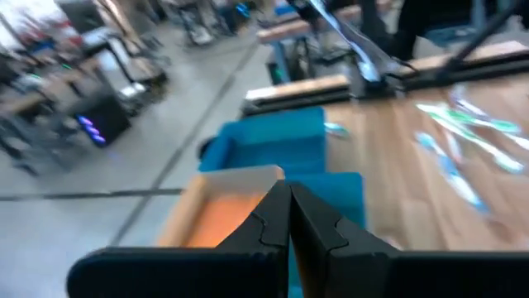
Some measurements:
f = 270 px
1. Fingertips to the toothbrush at column 456, row 180, what's the distance?
16.7 in
